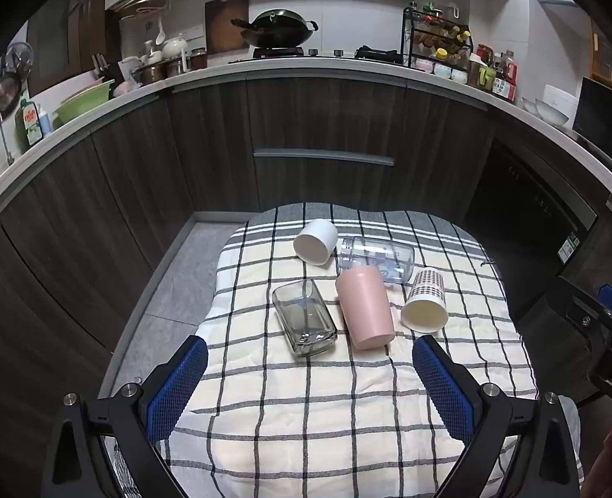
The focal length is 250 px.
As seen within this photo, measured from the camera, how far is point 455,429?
5.6 cm

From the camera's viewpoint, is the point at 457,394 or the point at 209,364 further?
the point at 209,364

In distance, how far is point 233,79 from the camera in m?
0.791

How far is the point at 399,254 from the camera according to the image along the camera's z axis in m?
0.396

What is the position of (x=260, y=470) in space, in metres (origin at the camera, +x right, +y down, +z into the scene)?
(-0.057, 0.266, 0.209)

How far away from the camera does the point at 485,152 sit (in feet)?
2.654

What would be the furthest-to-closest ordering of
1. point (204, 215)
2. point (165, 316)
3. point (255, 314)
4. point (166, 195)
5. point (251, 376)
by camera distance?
1. point (204, 215)
2. point (166, 195)
3. point (165, 316)
4. point (255, 314)
5. point (251, 376)

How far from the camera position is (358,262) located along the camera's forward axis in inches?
16.15

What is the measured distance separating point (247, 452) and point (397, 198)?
1.113 metres

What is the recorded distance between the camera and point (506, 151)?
66.0cm

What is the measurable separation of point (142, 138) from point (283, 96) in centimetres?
58.4

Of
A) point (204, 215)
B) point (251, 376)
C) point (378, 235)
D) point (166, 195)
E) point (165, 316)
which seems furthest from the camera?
point (204, 215)

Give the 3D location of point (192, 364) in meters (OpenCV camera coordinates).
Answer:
(-0.047, 0.047, 0.087)

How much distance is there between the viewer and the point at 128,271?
79.0cm

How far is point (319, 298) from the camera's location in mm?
364

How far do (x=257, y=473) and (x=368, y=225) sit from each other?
512 millimetres

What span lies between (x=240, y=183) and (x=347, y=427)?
3.632 ft

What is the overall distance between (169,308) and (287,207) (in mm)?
738

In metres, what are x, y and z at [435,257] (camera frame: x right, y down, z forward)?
(0.274, 0.014, 0.477)

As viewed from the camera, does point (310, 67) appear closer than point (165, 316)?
Yes

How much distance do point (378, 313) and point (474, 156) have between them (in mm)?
974

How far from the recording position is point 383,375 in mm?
306

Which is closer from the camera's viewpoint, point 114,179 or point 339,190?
point 114,179
